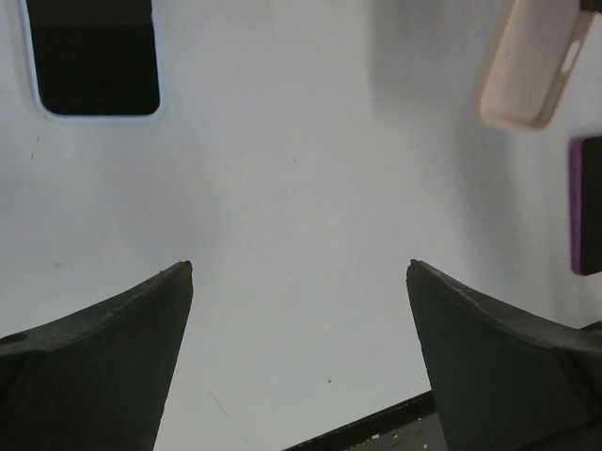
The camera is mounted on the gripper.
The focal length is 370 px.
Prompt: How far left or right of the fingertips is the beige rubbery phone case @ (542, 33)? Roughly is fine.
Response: Right: 16 cm

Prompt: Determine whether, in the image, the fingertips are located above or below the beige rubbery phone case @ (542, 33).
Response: Below

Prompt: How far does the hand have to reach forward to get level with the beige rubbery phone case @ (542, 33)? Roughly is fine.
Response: 16 cm

